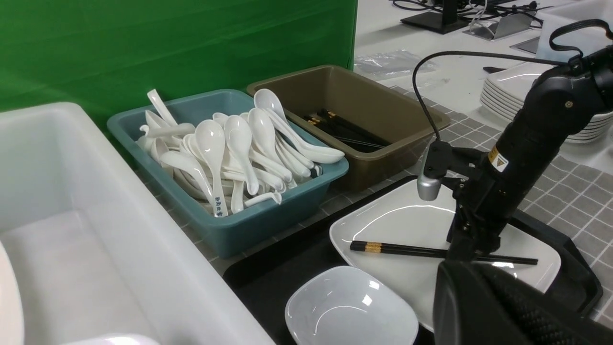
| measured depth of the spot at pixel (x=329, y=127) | 852 millimeters |
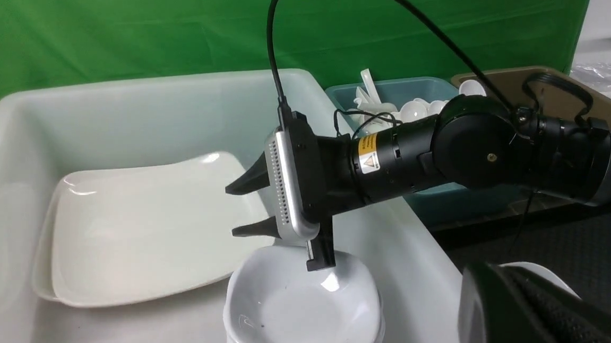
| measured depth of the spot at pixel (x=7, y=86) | 681 millimeters |
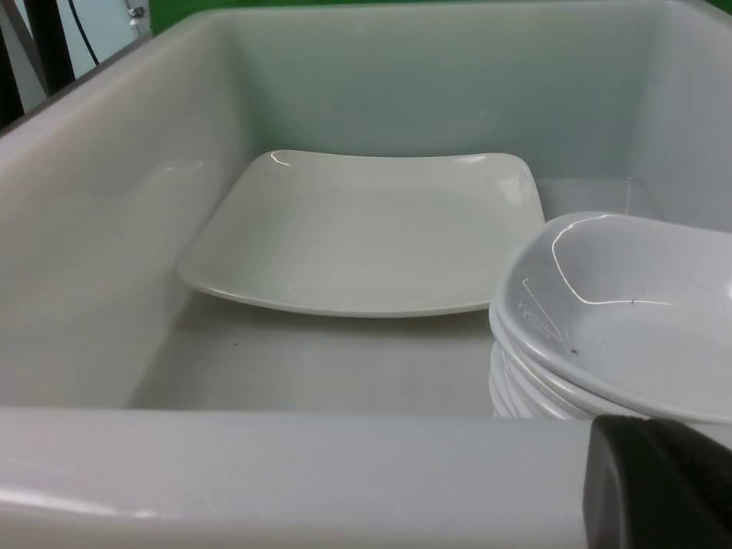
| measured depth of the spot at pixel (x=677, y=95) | 517 millimeters |
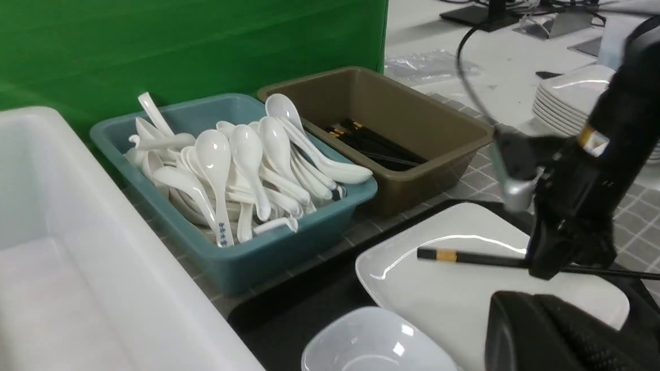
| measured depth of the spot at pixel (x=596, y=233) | 457 millimeters |
